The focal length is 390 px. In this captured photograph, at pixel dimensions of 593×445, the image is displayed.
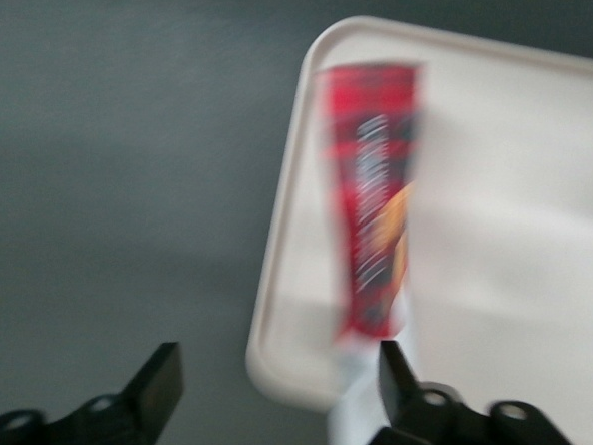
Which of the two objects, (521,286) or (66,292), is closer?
(521,286)

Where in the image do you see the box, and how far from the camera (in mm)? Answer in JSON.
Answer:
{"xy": [375, 202], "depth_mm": 225}

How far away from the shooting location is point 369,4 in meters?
0.250

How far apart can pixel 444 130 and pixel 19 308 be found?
355mm

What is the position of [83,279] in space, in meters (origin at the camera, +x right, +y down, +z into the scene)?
(-0.168, 0.045, 0.308)

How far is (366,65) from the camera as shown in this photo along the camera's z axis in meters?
0.225

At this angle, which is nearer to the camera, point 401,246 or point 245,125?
point 401,246

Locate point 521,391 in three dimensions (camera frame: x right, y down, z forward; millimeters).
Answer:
(169, 127, 286)

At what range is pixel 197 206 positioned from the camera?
11.32 inches

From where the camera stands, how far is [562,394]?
283mm

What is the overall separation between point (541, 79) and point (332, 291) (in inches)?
7.83

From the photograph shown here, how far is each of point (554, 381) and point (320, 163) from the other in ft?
0.775

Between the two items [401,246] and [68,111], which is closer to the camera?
[401,246]

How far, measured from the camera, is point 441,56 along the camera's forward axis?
0.250 metres

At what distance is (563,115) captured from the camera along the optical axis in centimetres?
24.9

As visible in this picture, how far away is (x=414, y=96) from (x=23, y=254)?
0.312 meters

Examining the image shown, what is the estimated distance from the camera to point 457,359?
28.6cm

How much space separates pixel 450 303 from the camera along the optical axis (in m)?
0.278
